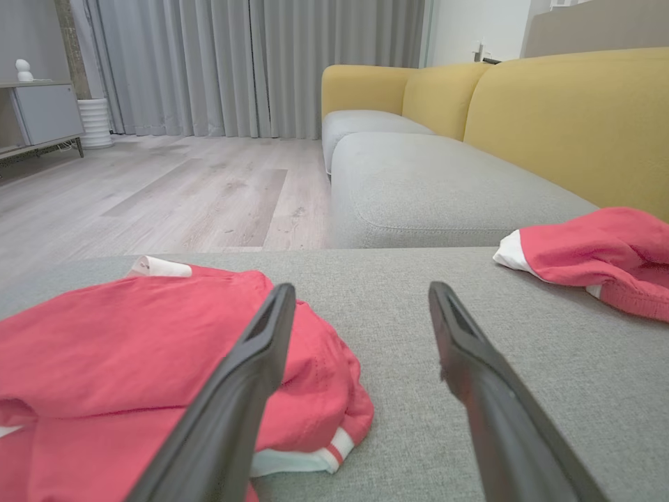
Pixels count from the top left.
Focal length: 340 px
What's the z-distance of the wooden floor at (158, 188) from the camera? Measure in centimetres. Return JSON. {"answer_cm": 184.7}
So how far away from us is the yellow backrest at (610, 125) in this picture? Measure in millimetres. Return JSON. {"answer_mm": 734}
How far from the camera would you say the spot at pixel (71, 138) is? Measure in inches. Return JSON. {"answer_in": 91.0}
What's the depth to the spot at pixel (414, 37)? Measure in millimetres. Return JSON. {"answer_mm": 3158}
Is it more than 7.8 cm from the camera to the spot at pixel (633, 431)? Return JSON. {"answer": true}
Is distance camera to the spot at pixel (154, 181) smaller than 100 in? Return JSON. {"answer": true}
